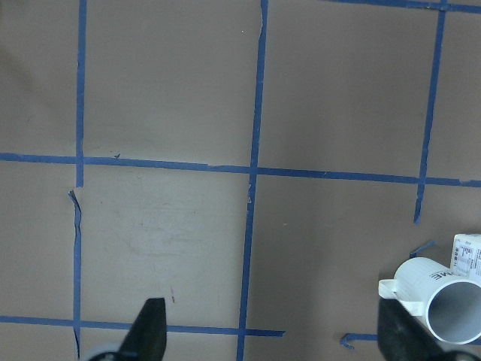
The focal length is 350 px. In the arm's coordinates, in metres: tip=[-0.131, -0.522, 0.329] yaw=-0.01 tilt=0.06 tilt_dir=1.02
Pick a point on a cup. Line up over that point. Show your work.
Cup: at (451, 309)
Spot straight below the gripper: (245, 209)
Gap right in the image: about 0.274 m
Gap up in the image: about -0.140 m
Image right, in the arm's axes = (cos(yaw), sin(yaw)) = (cos(-0.01), sin(-0.01)) = (1.000, -0.010)
Image up, in the arm's axes = (-sin(yaw), cos(yaw)) = (0.010, 1.000)
Move = gap right * image right + gap up * image up = 0.274 * (1.000, -0.010) + (-0.140) * (0.010, 1.000) = (0.273, -0.143) m
Target = tip + move = (-0.131, -0.522) + (0.273, -0.143) = (0.142, -0.665) m
Length of the move = sqrt(0.273^2 + (-0.143)^2) = 0.308 m
Lined up before moving (within 0.02 m)? 0.308 >= 0.02, so no
